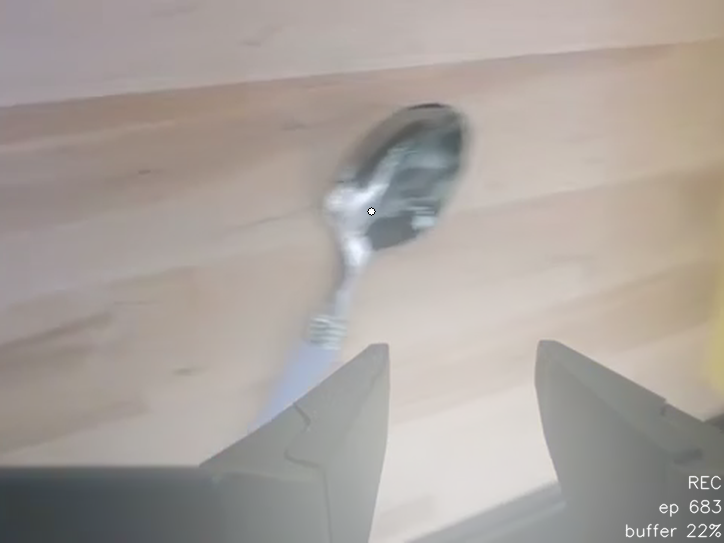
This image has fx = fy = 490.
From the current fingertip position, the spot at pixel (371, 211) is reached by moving 2.5 cm left, 2.4 cm up and 4.4 cm forward.
